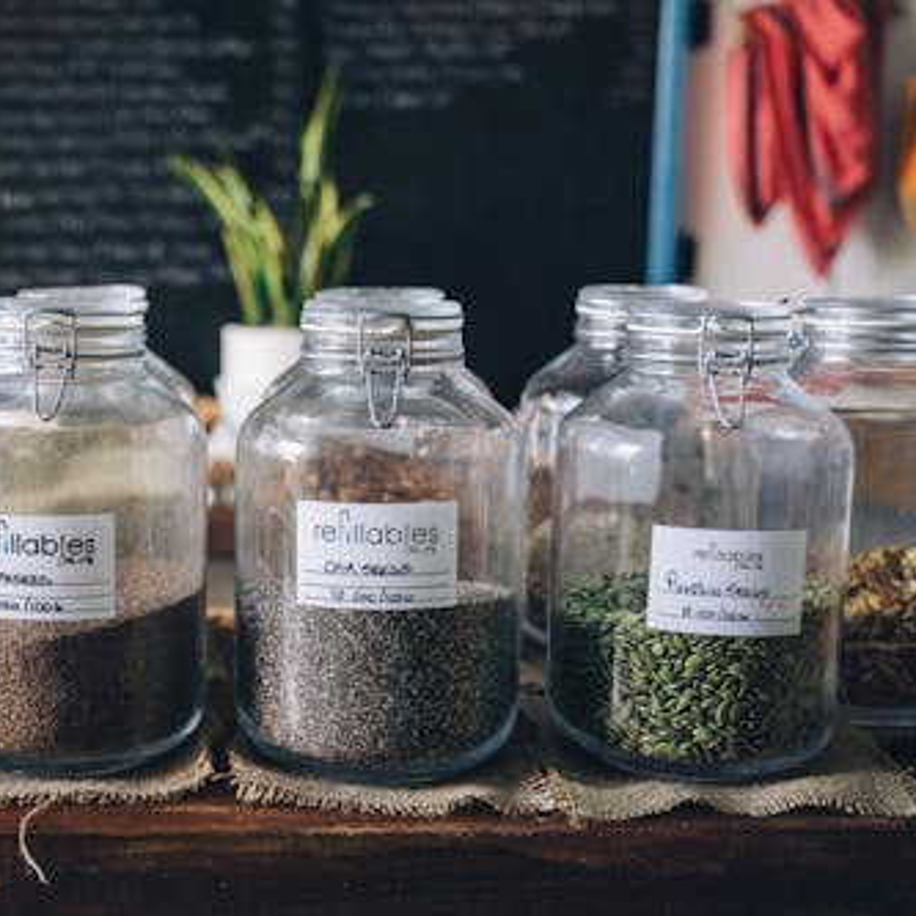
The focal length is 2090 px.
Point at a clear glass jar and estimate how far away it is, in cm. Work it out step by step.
Location: (380, 554)
Endpoints: (375, 779), (386, 295)
Span in the image = √((386 - 375)² + (779 - 295)²) = 484 px
Real span ≈ 28.4 cm
Distance from the camera = focal length · real span / span in the image = 2090 · 28.4 / 484 = 122.6 cm
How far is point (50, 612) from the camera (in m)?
1.205
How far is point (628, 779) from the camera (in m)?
1.247
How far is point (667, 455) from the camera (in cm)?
123.4
